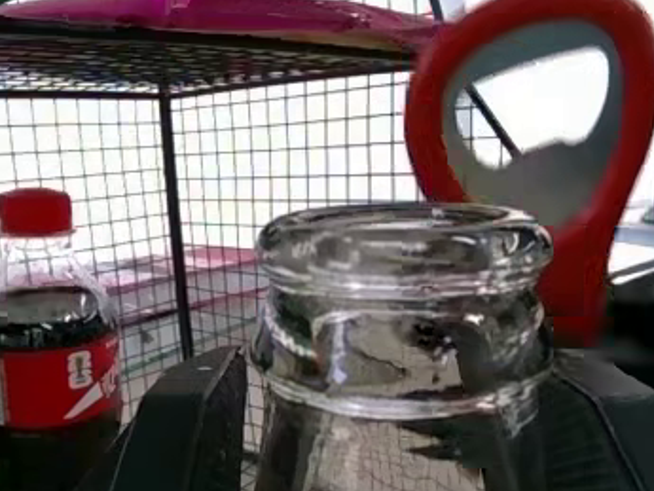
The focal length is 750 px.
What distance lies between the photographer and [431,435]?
0.251 ft

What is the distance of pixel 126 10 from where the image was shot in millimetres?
191

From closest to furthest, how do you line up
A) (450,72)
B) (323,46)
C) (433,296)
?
(433,296) → (450,72) → (323,46)

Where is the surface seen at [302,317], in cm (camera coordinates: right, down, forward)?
(-0.3, 0.8, 8.0)

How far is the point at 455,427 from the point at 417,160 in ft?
0.17

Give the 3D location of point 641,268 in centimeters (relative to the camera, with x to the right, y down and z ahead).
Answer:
(7.7, 0.6, 18.4)

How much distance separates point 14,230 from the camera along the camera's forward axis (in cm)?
29.2

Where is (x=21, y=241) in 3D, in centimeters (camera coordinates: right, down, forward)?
(-12.1, -0.1, 29.8)

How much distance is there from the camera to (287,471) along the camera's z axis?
77 millimetres

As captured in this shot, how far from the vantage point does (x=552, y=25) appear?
11.3 cm

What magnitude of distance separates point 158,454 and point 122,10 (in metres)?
0.15

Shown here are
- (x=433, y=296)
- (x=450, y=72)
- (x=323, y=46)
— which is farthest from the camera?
(x=323, y=46)

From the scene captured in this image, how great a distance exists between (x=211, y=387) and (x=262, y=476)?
13 mm

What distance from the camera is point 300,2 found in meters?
0.22

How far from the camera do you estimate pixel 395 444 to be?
77 millimetres

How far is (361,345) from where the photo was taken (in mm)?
78

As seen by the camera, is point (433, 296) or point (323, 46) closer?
point (433, 296)

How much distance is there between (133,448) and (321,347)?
0.071 ft

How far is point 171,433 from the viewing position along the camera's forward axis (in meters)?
0.08

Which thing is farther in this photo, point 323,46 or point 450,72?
point 323,46

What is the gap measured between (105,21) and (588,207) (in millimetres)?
128

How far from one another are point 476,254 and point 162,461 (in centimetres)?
3.8
